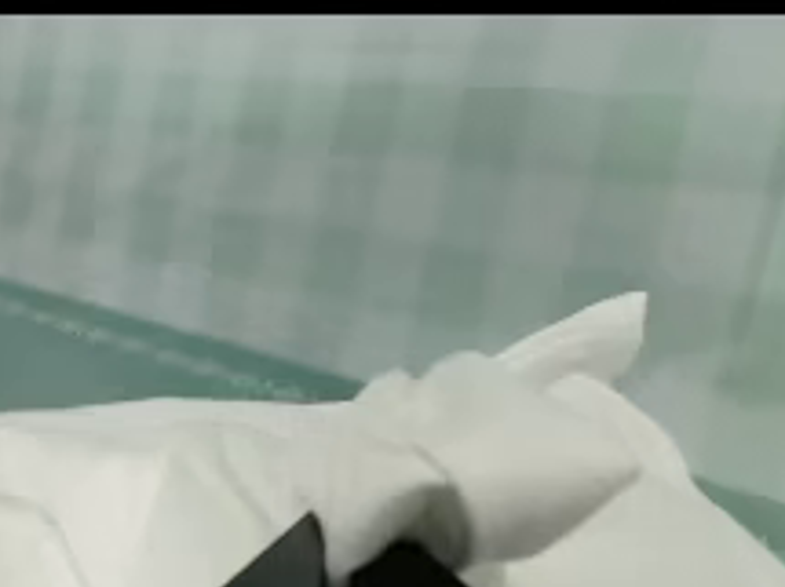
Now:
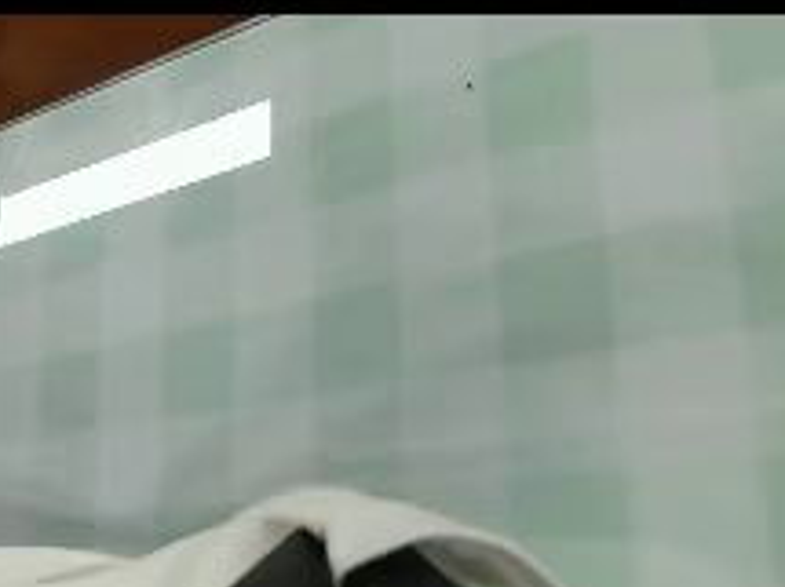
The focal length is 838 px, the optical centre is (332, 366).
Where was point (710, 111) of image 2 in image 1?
out of view
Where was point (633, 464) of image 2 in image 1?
out of view
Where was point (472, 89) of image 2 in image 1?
out of view
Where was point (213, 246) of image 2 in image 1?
out of view
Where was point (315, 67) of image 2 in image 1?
out of view
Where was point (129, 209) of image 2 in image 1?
out of view
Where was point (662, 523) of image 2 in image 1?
out of view
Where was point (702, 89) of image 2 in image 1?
out of view
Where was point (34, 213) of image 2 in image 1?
out of view
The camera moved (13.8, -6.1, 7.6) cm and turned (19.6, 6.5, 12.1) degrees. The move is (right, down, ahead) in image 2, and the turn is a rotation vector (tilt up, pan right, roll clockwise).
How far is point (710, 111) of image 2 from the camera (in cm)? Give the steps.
Match in image 1: out of view, so can't triangulate
Depth ≈ 26.9 cm
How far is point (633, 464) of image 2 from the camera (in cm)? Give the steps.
Match in image 1: out of view, so can't triangulate
Depth ≈ 25.8 cm
